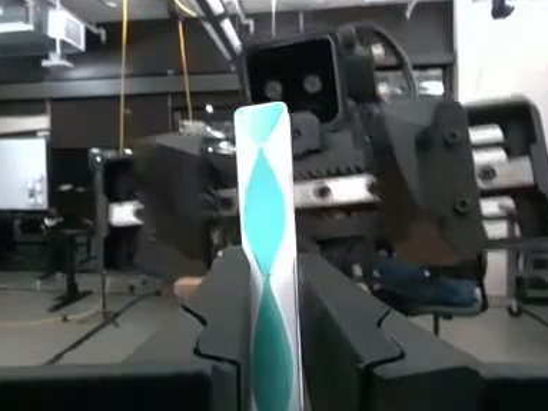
Question: Need depth of the spot at pixel x=481, y=288 from the camera. Measure in m. Tell me briefly.
Answer: Roughly 2.32 meters from the viewpoint.

Question: Need depth of the utensil at x=266, y=259 from the camera. Measure in m. Answer in a sentence.
Answer: The depth is 0.09 meters.

Question: Is the separation between the spot at pixel x=156, y=72 and the camera under 3 meters? (Y/N)
Answer: N.

Question: Where along the depth axis is the spot at pixel x=314, y=393, counting from the camera, in m? Answer in a sentence.
Answer: I'd say 0.09 meters.

